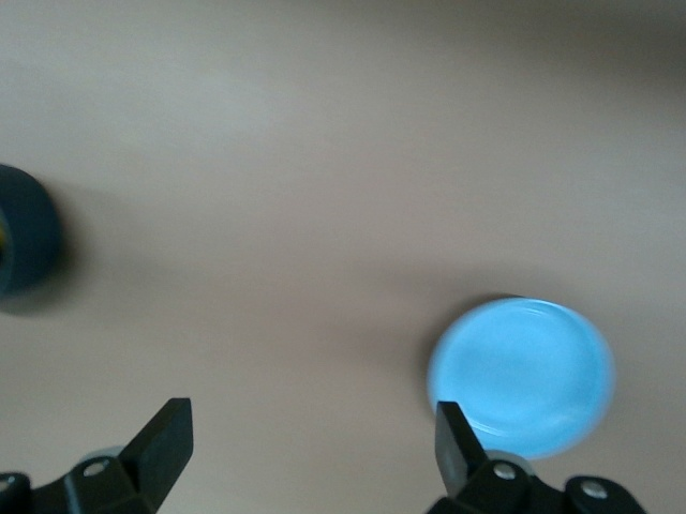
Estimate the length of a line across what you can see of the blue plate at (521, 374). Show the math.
Real size ≈ 20.2 cm
Opposite edges: (452, 324), (593, 424)
Size in the image = √((593 - 452)² + (424 - 324)²) = 173 px
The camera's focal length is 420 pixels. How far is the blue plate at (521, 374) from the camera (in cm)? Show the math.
Depth = focal length · real size / size in the image = 420 · 20.2 / 173 = 49.0 cm
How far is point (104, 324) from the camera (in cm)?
51.1
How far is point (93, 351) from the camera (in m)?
0.518
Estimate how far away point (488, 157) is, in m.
0.457
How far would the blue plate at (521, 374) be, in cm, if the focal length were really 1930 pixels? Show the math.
Depth = focal length · real size / size in the image = 1930 · 20.2 / 173 = 225.4 cm
